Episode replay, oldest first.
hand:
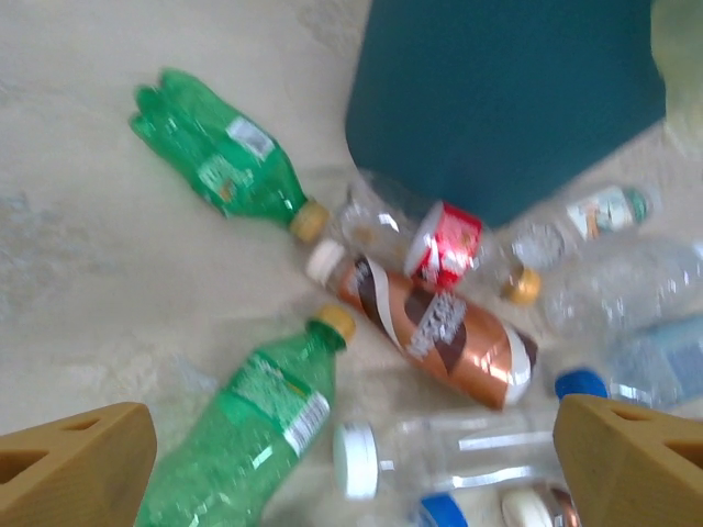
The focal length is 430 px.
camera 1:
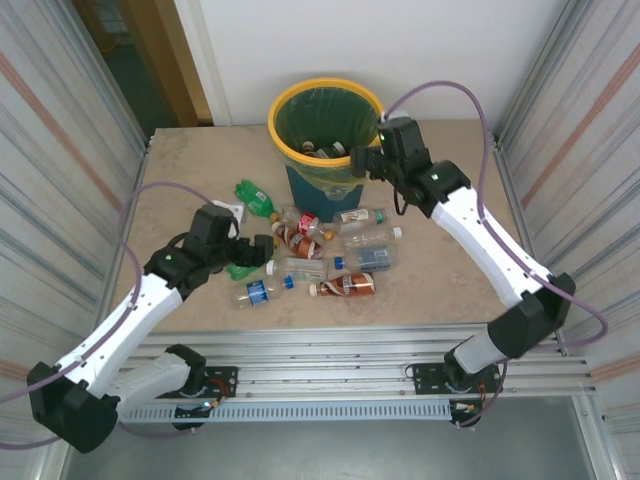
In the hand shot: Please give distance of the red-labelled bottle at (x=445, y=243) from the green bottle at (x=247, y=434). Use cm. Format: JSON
{"estimate_cm": 17.2}
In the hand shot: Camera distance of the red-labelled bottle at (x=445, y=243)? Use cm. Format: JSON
{"estimate_cm": 29.2}
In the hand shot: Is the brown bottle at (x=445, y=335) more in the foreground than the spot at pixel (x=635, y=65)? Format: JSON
{"estimate": false}
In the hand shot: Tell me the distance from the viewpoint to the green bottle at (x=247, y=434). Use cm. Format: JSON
{"estimate_cm": 21.8}
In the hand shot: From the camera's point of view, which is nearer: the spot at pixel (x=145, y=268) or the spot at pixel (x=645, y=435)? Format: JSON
{"estimate": "spot at pixel (x=645, y=435)"}
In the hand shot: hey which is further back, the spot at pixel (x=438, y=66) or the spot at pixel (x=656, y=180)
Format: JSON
{"estimate": "spot at pixel (x=656, y=180)"}
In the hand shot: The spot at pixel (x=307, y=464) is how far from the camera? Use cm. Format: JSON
{"estimate_cm": 27.1}
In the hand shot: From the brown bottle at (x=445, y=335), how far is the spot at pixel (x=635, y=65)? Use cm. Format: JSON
{"estimate_cm": 17.0}
